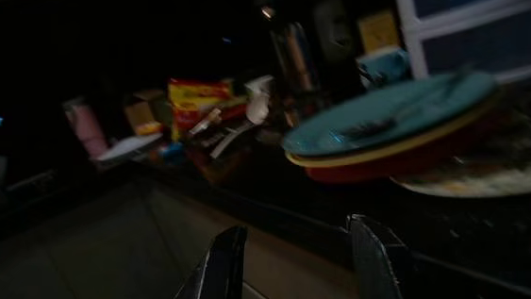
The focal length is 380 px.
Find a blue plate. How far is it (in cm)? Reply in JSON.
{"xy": [433, 100], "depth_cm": 39.7}
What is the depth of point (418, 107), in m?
0.391
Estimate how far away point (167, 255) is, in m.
1.170
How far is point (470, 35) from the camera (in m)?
0.502
